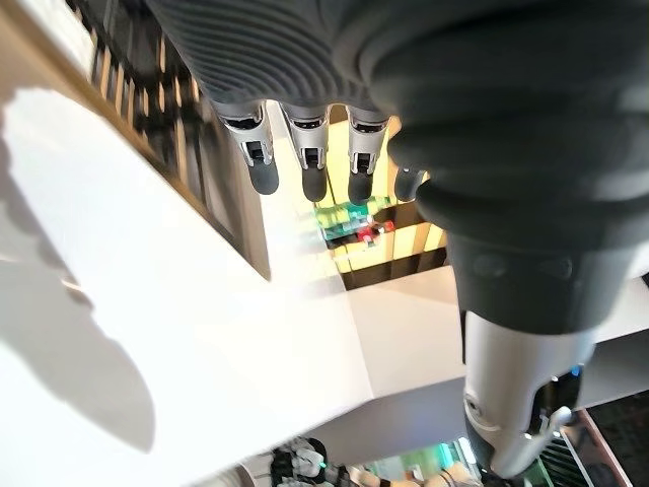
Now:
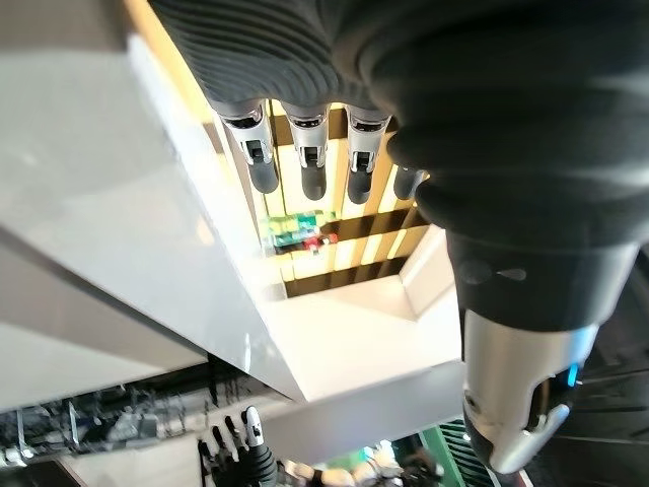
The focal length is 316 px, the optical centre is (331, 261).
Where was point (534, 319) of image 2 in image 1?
on the gripper
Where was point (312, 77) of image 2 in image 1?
on the gripper
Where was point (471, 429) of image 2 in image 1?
on the gripper
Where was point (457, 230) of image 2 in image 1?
on the gripper
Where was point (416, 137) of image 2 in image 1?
on the gripper
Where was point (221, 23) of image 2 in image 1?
on the gripper
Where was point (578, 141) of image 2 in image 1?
on the gripper
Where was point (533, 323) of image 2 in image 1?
on the gripper
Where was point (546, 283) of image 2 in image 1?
on the gripper
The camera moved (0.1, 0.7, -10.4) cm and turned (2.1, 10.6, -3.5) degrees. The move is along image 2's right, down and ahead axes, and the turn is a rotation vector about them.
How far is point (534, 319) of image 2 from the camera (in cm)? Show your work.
Match in image 1: it moves with the camera, so can't triangulate
Estimated depth ≈ 6.7 cm
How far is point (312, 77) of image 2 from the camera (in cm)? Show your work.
Match in image 1: it moves with the camera, so can't triangulate
Estimated depth ≈ 8.2 cm
